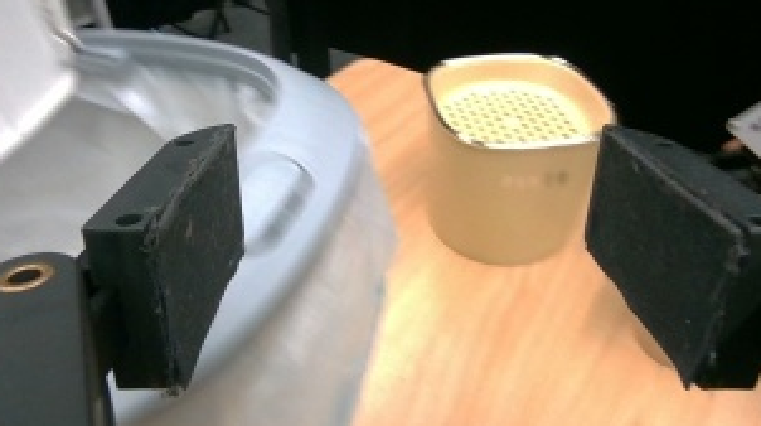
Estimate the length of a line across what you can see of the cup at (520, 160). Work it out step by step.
True size ≈ 18.8 cm
Edges: (518, 53), (522, 263)
Size in pixels = √((522 - 518)² + (263 - 53)²) = 210 px
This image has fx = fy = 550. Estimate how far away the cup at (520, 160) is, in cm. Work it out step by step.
Depth = focal length · true size / size in pixels = 550 · 18.8 / 210 = 49.2 cm
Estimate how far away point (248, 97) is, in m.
0.239
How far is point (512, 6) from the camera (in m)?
1.260
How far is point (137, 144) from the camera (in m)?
0.288
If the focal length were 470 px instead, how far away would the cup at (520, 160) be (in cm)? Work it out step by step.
Depth = focal length · true size / size in pixels = 470 · 18.8 / 210 = 42.1 cm
